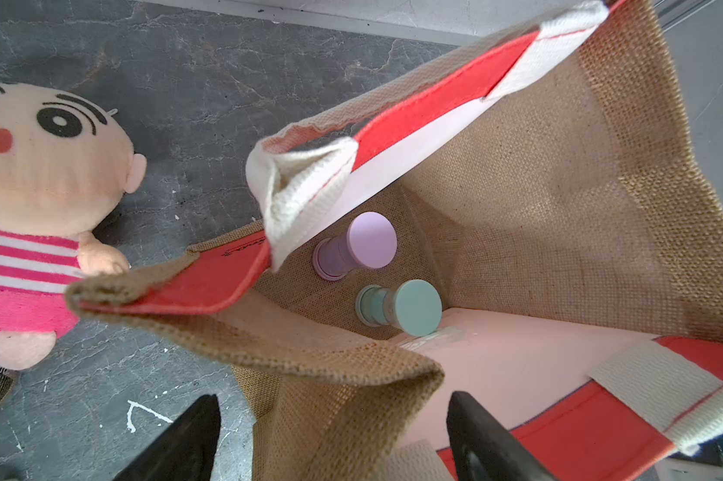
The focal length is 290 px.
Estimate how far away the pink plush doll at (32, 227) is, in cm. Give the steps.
True span ≈ 17.8 cm
Edges: (32, 85), (32, 365)
Span in pixels = 365 − 85 = 280 px
Depth = focal length × true span ÷ span in pixels = 290 × 17.8 ÷ 280 = 18.4 cm
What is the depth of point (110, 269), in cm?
22.0
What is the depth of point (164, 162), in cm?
28.6
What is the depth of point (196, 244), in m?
0.284
